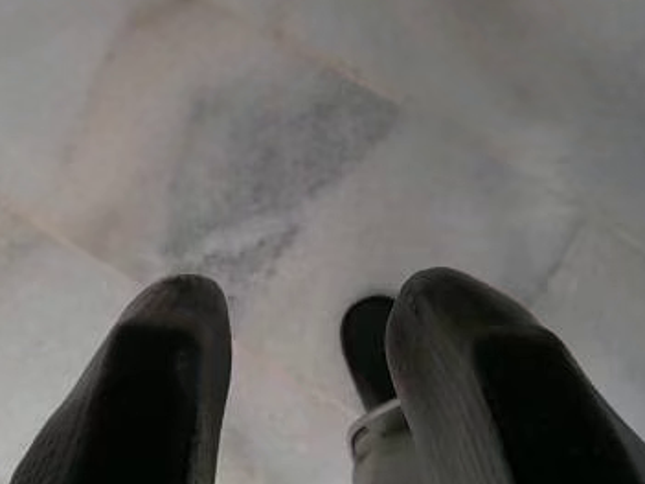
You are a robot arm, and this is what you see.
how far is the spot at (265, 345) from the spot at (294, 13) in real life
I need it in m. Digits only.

0.292

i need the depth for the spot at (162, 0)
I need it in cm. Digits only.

66.0

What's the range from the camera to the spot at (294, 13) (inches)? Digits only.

25.8

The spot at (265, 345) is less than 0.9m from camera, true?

yes

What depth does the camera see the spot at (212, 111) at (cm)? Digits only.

65.9

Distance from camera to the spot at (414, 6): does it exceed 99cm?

no

